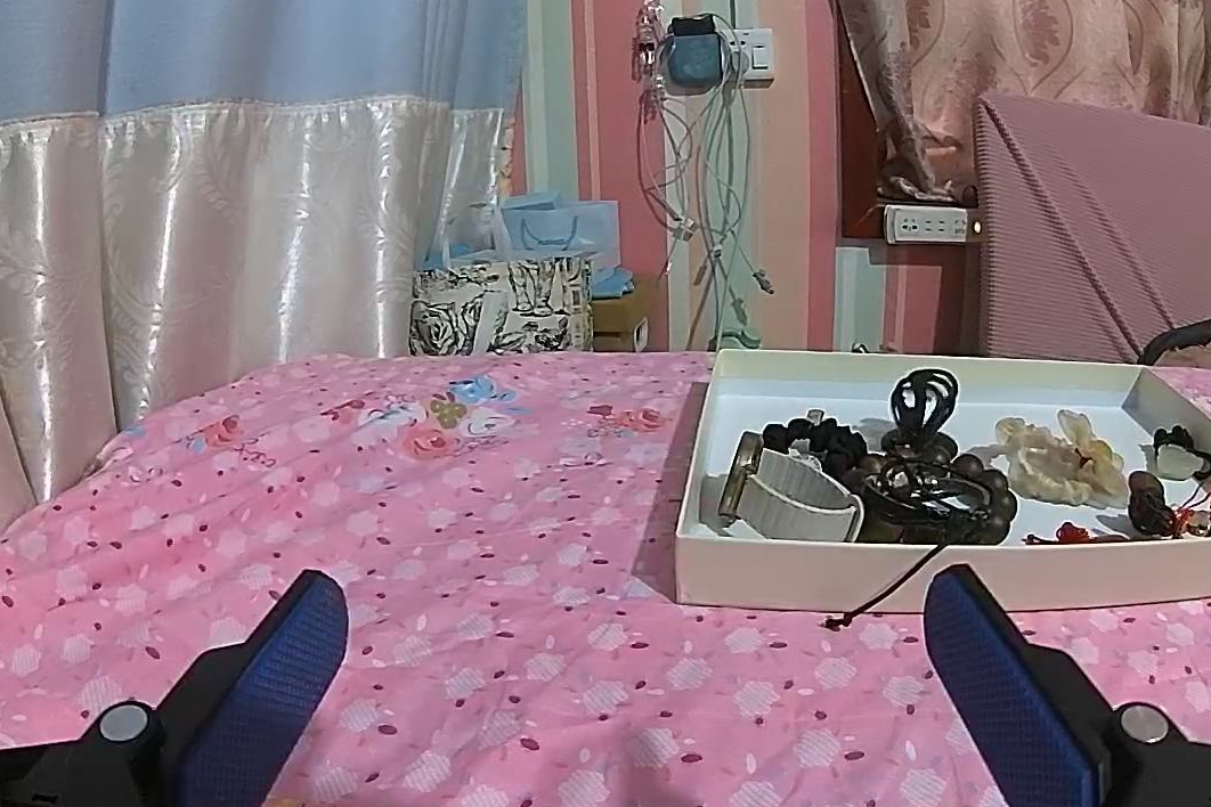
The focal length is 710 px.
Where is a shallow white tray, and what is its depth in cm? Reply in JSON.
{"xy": [1040, 576], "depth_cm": 24.1}
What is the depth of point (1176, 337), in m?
0.935
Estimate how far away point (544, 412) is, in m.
0.464
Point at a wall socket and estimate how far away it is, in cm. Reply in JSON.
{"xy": [907, 220], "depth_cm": 107.9}
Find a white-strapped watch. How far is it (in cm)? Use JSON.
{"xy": [805, 514], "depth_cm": 28.5}
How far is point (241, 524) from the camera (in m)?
0.314
